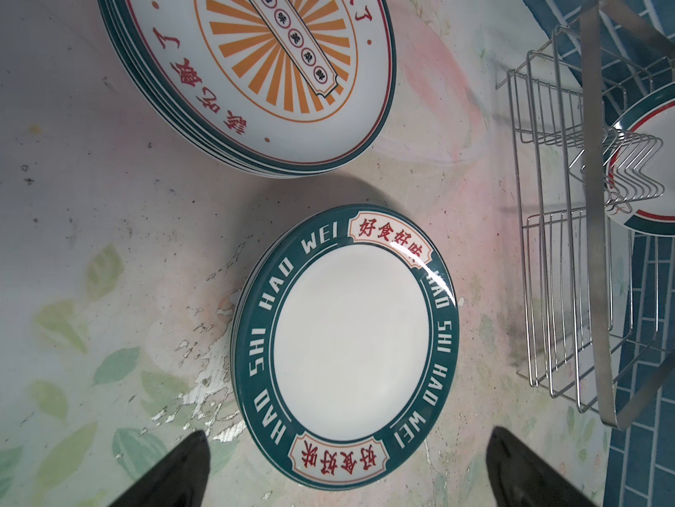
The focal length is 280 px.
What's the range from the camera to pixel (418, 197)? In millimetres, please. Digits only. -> 303
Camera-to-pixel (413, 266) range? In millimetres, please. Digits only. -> 258
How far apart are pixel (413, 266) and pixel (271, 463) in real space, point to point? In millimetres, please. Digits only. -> 180
